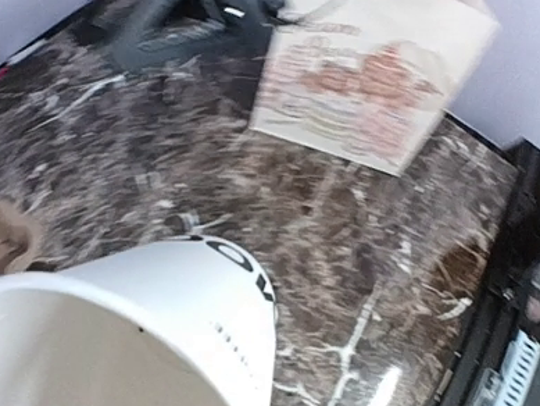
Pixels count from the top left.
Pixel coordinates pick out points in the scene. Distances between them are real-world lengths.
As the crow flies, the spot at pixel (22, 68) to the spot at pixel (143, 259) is 61 cm.
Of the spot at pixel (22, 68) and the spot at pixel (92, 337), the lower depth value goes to the spot at pixel (92, 337).
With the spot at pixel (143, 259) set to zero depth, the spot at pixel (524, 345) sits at 43 cm.
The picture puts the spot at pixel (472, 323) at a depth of 55 cm.
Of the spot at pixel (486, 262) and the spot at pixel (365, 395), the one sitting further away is the spot at pixel (486, 262).
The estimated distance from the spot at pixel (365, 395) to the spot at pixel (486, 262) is 26 cm.
